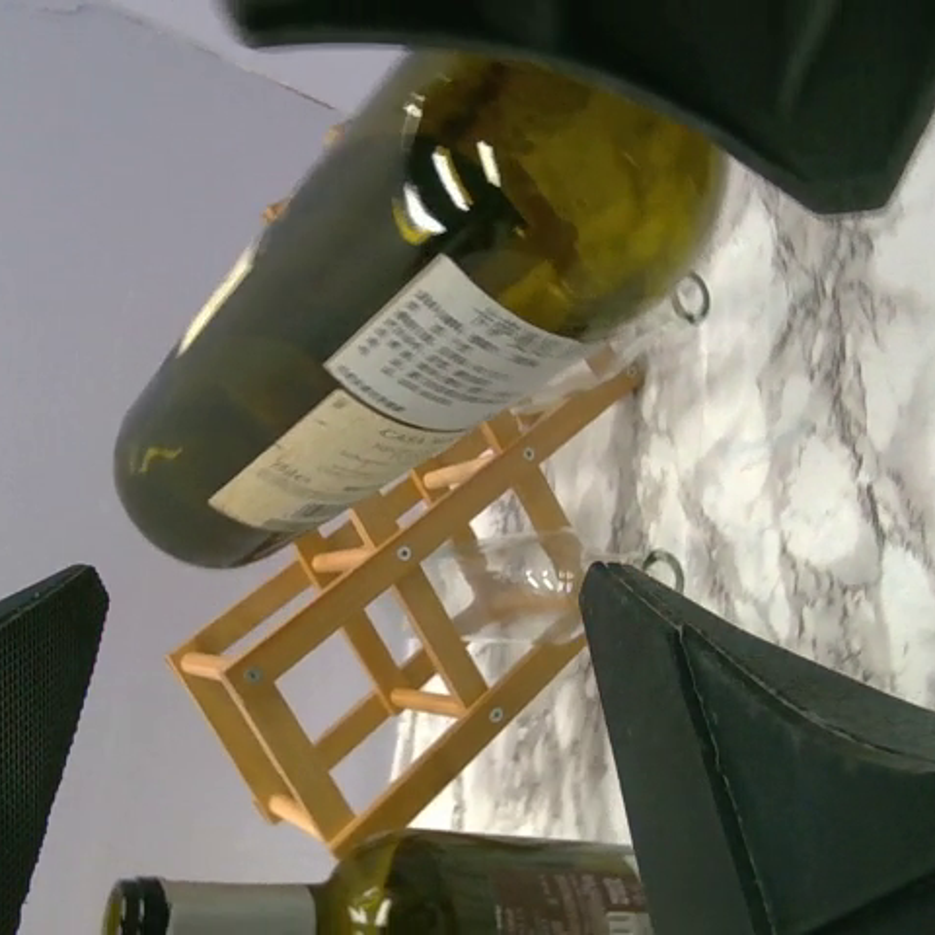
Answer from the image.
Which is nearer the gripper, the marble or the bottle seen at (493,223)?
A: the marble
B: the bottle
B

